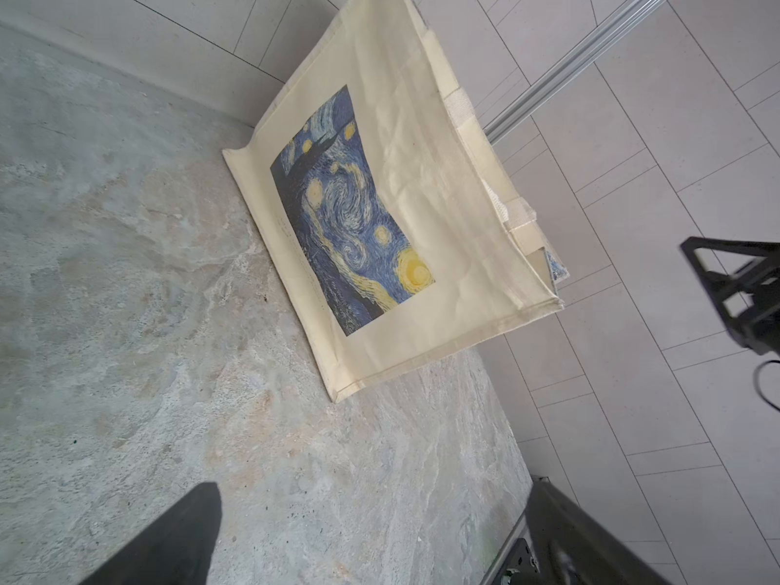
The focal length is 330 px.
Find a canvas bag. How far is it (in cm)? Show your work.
Pixel: (417, 263)
Edge pixels: (319, 40), (456, 352)
Apparent size = √((456 - 319)² + (352 - 40)²) = 341 px
Physical size ≈ 32.5 cm
Depth = focal length × physical size / apparent size = 330 × 32.5 / 341 = 31.5 cm
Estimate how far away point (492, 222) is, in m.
0.25
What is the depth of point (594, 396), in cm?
66.7
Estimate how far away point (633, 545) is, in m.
0.63
